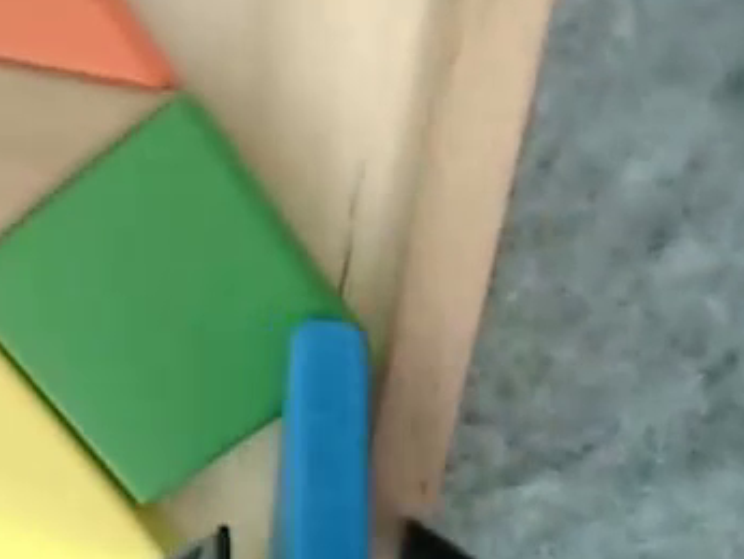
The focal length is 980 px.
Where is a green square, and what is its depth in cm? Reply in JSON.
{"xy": [149, 295], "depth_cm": 10.9}
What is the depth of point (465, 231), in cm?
10.3
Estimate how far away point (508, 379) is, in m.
0.109
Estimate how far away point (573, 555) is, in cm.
12.0
